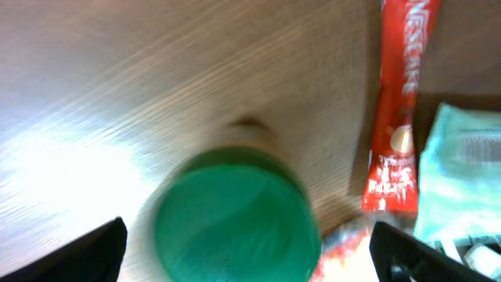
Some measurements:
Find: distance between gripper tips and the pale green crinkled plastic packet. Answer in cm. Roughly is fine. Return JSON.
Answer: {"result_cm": 13}
